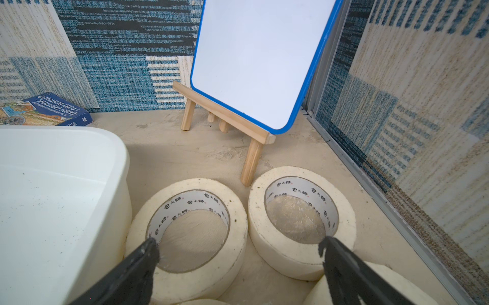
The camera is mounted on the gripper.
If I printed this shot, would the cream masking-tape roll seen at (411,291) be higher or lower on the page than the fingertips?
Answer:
lower
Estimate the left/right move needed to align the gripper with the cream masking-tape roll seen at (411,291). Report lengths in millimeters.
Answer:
right: 135 mm
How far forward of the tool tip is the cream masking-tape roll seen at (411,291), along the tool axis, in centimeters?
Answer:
about 1.4 cm
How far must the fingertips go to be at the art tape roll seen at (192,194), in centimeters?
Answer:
about 12.6 cm
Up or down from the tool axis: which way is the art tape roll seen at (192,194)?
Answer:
down
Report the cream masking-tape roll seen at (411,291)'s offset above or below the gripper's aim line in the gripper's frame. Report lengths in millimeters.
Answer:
down: 67 mm
